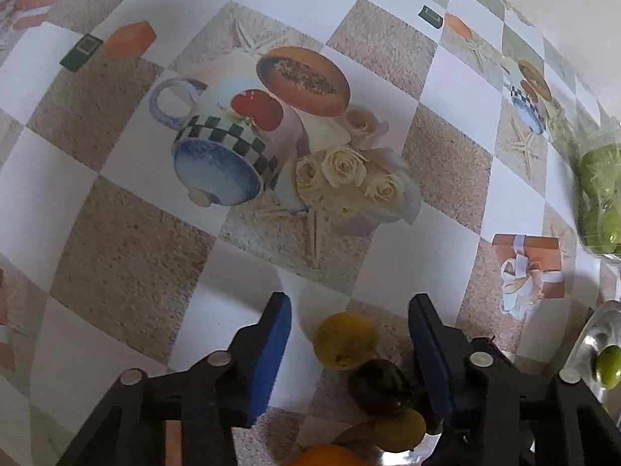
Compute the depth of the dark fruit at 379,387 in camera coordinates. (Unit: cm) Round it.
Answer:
About 12 cm
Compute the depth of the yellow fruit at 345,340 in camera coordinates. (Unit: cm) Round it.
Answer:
About 12 cm
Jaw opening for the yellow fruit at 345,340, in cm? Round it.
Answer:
About 3 cm
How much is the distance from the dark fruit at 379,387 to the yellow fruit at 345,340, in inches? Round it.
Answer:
About 1 in
